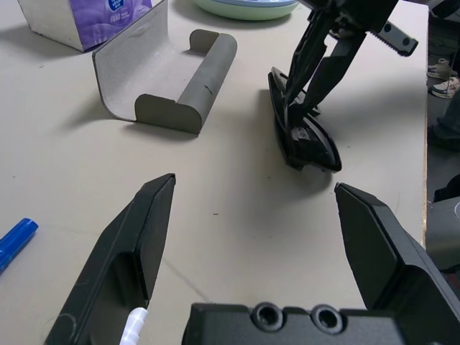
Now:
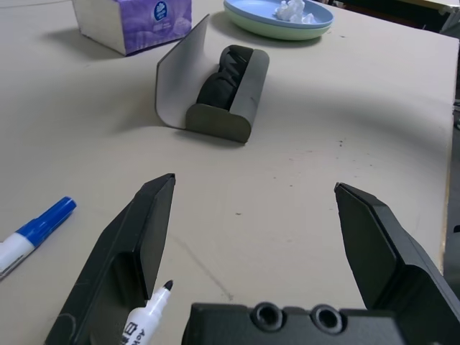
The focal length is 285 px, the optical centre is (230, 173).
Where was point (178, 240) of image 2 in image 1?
hidden
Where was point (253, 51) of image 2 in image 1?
[218, 35]
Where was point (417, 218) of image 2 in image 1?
[398, 198]
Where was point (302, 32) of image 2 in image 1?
[270, 11]
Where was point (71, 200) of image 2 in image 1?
[31, 221]
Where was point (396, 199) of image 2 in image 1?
[376, 180]
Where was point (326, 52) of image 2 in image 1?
[297, 29]
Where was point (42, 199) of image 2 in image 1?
[1, 222]
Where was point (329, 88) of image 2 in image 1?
hidden
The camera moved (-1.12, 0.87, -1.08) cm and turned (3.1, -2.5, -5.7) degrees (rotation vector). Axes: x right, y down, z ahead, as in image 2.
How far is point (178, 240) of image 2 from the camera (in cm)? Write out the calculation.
In image 1: hidden, so can't triangulate
Depth: about 18.7 cm
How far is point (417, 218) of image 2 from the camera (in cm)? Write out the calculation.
In image 1: (398, 198)
Lens distortion: small
Without the rotation = (398, 198) rotated by (-3.1, 2.5, 5.7) degrees = (412, 232)
Shift in y = 232 - 218 = 14 px
Pixels from centre = 232 - 173 = 59 px
Depth = (focal length * move down - pixels from centre * move ahead) / shift = (285 * 0.87 - 59 * (-1.08)) / 14 = (247.95 - (-63.72)) / 14 = 311.67 / 14 = 22.3 cm
